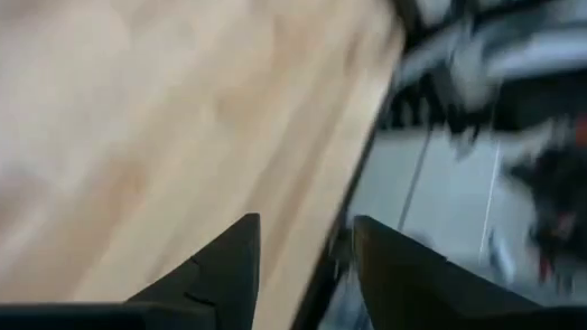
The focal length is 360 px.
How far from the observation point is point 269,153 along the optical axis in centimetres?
38.6

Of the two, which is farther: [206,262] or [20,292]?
[20,292]

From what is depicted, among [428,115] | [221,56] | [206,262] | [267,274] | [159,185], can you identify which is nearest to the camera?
[206,262]

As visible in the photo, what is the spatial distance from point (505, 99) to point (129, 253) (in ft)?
2.323

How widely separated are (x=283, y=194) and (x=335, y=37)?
0.232 meters

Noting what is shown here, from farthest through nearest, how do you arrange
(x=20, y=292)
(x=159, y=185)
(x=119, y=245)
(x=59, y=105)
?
1. (x=159, y=185)
2. (x=119, y=245)
3. (x=59, y=105)
4. (x=20, y=292)

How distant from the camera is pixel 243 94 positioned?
1.187ft

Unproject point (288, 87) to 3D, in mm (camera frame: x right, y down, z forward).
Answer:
(-7, -88, 413)

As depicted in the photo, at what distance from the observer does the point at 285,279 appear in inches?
15.62

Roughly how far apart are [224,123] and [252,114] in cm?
3.9

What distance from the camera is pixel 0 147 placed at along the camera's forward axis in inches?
8.29

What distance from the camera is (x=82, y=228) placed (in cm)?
24.4

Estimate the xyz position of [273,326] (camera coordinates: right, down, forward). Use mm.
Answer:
(-21, 170, 381)

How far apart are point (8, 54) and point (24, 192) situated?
87 mm

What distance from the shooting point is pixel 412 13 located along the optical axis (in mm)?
645

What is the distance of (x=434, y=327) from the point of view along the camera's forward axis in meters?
0.064

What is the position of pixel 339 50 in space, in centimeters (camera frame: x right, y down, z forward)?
(6.2, -15.5, 49.5)

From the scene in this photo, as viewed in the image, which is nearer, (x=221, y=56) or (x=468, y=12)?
(x=221, y=56)

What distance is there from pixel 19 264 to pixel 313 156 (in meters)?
0.307

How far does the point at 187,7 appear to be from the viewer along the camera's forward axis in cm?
31.6

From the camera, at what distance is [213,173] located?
33.1cm

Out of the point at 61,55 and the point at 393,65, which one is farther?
the point at 393,65
